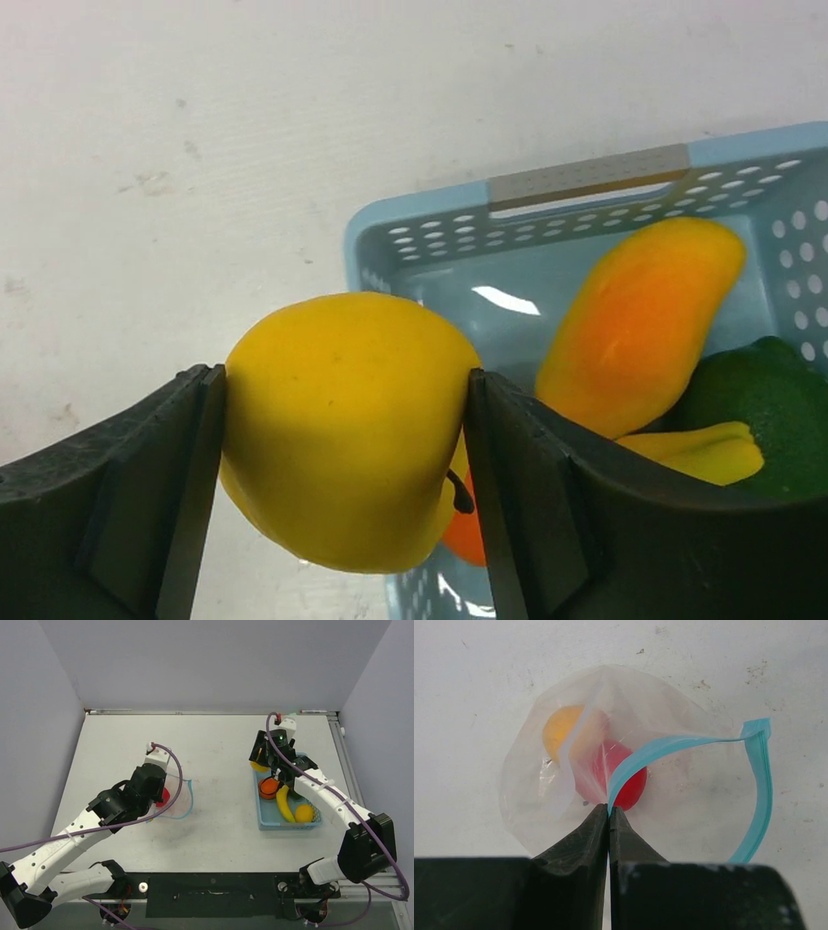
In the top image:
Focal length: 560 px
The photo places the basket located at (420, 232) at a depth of 0.264m.
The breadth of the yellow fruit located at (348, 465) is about 0.056m.
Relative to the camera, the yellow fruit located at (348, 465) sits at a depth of 0.122m.
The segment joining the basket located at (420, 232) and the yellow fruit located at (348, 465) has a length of 0.161m.
